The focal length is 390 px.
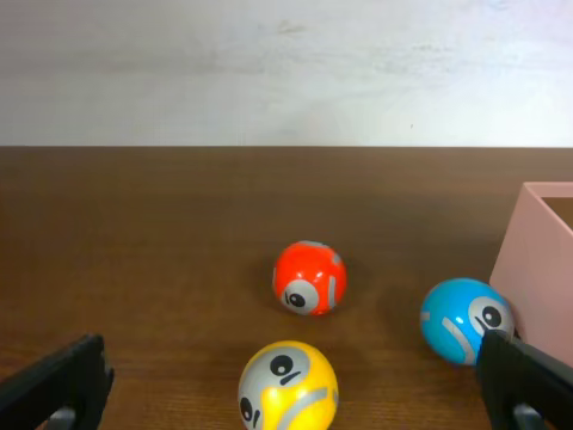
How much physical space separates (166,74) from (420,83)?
37.3 centimetres

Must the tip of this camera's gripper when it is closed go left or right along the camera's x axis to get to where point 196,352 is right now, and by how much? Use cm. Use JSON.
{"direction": "left", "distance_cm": 6.9}

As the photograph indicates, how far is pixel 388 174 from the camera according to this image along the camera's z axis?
52.8cm

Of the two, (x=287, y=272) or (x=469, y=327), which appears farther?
(x=287, y=272)

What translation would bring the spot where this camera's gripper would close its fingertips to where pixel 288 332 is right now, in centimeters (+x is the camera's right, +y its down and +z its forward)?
(0.0, 5.8, 20.9)

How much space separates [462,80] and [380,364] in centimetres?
44.7

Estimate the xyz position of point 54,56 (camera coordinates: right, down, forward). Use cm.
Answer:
(-34.0, -23.2, 57.3)

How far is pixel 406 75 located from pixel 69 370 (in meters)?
0.569

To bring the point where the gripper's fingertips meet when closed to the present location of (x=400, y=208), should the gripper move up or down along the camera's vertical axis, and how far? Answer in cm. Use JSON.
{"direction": "up", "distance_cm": 4.2}

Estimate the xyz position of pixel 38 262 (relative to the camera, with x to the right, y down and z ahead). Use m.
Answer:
(-0.246, 0.047, 0.390)

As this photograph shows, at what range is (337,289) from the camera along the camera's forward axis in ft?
0.972

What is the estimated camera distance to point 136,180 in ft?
1.752

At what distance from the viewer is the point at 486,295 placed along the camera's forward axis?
9.90 inches

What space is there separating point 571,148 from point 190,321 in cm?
62.0

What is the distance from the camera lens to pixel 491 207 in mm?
451

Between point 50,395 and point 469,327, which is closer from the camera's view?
point 50,395

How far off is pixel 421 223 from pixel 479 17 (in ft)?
0.997

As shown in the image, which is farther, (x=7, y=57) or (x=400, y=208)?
(x=7, y=57)

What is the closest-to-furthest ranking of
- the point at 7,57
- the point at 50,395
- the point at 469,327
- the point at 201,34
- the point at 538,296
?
the point at 50,395 → the point at 469,327 → the point at 538,296 → the point at 201,34 → the point at 7,57

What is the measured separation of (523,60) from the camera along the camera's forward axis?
52.9 centimetres

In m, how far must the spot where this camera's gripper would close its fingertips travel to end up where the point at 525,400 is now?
0.050

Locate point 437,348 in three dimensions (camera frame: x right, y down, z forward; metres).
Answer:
(0.102, 0.090, 0.258)

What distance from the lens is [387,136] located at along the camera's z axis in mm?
602

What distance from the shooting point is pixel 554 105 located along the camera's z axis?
1.829 feet

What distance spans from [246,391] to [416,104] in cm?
49.6

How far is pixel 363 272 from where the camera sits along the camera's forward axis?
0.360 metres

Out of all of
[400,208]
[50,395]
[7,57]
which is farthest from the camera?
[7,57]
